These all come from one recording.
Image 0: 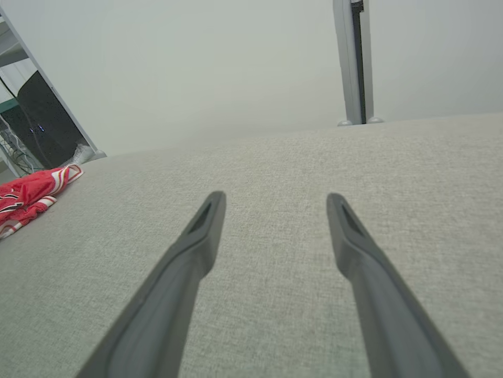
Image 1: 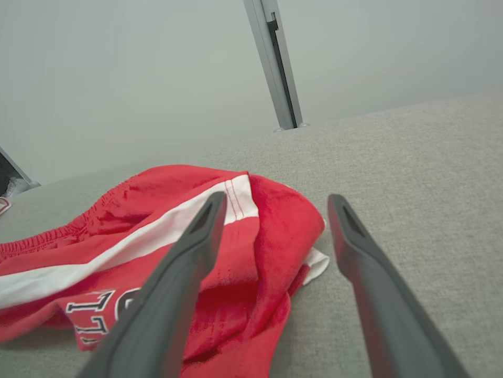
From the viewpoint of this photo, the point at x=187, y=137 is 77 cm away.
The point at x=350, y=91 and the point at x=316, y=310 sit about 57 cm from each other.
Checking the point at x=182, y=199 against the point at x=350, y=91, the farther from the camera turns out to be the point at x=350, y=91.
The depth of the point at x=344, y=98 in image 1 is 60 cm.
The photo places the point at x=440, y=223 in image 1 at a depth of 17 cm.
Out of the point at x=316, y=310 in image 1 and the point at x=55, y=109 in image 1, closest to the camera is the point at x=316, y=310 in image 1.
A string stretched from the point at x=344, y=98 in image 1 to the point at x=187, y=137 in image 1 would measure 45 cm.
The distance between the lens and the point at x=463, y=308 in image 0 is 12 cm.
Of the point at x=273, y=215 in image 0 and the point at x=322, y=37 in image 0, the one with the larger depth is the point at x=322, y=37 in image 0.
